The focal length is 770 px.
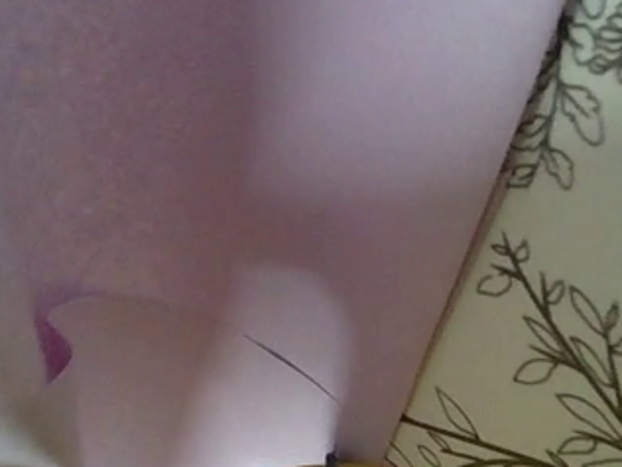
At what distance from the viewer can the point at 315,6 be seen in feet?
0.20

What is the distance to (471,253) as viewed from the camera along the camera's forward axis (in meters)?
0.07

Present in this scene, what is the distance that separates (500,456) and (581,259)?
2.4 centimetres

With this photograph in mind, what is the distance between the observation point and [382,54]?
6.0cm

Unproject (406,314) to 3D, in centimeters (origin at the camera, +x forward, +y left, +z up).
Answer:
(7.4, -0.9, -0.8)

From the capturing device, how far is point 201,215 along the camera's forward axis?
0.08 meters

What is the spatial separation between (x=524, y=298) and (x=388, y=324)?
15 mm

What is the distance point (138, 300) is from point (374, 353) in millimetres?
26

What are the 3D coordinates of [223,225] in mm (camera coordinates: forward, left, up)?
(77, 9, 1)

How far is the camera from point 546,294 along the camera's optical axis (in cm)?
6.4

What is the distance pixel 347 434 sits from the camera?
0.09 m

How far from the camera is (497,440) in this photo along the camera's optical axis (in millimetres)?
74

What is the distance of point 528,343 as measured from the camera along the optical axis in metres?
0.07

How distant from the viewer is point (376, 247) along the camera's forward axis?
0.07 metres

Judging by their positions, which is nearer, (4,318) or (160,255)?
(4,318)

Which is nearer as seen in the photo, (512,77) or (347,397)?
(512,77)

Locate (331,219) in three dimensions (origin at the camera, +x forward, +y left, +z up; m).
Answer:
(0.072, -0.002, 0.001)

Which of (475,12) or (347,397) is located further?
(347,397)

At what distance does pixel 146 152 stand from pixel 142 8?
14 mm
